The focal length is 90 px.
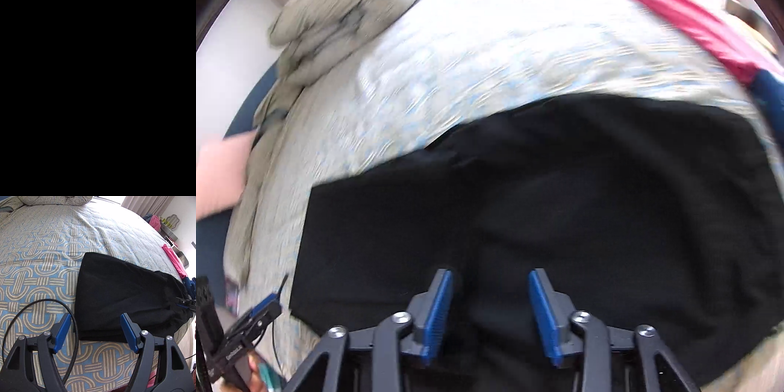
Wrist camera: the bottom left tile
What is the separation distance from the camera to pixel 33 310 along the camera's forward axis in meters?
0.134

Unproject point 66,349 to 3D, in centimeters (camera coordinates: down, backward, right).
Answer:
(9.2, -12.8, -5.1)

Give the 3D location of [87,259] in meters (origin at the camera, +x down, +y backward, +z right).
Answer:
(-0.071, -0.177, -0.022)

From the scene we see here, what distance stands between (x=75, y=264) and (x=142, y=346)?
0.203m

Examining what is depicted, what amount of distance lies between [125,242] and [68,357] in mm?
406

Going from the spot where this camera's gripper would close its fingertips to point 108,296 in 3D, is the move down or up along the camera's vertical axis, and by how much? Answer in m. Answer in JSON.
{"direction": "up", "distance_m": 0.029}

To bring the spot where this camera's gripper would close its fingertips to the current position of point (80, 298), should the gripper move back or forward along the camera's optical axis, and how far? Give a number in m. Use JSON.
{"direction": "forward", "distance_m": 0.031}

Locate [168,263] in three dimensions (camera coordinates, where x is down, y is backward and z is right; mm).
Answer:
(-176, -399, 414)

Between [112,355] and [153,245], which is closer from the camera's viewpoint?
[112,355]

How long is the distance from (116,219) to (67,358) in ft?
2.259

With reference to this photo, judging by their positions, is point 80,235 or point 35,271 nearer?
point 35,271

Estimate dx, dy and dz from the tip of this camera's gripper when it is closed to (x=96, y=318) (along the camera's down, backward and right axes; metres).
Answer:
(0.009, -0.021, 0.001)

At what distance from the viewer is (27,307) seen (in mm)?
132

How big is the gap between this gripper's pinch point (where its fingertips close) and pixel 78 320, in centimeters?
3.5

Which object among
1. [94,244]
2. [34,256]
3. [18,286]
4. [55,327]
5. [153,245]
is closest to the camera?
[55,327]

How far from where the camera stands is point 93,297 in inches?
6.60

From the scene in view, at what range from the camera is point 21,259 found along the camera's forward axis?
16.7cm

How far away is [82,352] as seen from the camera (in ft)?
0.436

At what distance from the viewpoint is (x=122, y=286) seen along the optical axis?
19.8 cm

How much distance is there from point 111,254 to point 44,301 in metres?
0.215

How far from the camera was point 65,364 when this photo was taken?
0.372 feet

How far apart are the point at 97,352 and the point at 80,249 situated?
0.248m

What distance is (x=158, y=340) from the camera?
0.221ft

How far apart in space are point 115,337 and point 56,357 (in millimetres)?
112

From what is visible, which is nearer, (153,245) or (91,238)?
(91,238)

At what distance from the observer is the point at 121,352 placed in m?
0.148

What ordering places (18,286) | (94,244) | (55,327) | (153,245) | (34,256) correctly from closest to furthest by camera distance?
(55,327) → (18,286) → (34,256) → (94,244) → (153,245)
